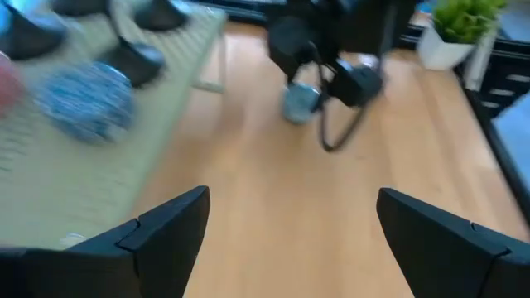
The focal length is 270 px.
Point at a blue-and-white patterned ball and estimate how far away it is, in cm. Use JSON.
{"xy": [85, 98], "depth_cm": 19.5}
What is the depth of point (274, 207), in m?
0.351
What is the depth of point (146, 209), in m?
0.329
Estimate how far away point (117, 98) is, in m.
0.200
